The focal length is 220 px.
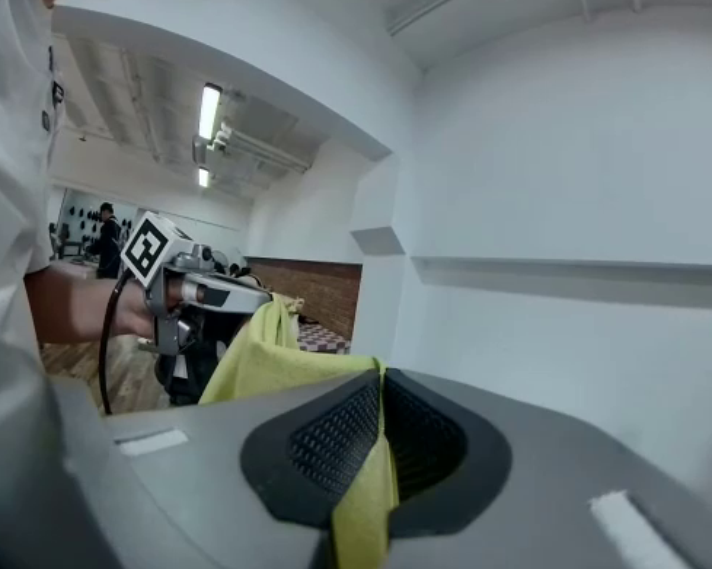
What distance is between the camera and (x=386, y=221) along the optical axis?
1.210m

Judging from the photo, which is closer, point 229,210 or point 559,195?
point 559,195

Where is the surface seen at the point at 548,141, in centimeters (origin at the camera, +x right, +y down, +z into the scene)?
(87.6, -65.2, 64.9)

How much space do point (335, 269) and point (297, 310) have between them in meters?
0.698

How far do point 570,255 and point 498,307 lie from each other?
44.2cm

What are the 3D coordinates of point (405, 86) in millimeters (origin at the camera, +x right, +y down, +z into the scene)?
(331, -1493, 1240)

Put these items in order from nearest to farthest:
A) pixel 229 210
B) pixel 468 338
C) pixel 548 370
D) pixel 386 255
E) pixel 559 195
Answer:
pixel 559 195
pixel 548 370
pixel 468 338
pixel 386 255
pixel 229 210

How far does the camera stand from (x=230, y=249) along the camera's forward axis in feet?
18.409

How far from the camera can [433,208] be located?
117.2cm

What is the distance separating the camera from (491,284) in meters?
1.013

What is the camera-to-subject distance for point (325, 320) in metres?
2.319

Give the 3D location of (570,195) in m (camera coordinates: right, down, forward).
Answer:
(0.872, -0.351, 0.598)

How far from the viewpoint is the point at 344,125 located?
108.7cm

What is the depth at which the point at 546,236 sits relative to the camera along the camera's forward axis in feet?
2.243

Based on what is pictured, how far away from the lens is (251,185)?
4878 millimetres

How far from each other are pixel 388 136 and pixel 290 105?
62.2cm

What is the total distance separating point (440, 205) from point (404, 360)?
97.2cm

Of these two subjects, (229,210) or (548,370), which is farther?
(229,210)

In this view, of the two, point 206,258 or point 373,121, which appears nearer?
point 206,258

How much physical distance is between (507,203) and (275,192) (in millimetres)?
4414

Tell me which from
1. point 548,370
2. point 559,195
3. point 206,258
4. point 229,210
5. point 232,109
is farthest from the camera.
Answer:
point 229,210

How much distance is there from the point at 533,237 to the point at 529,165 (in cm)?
36.6

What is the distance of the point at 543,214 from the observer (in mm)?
693
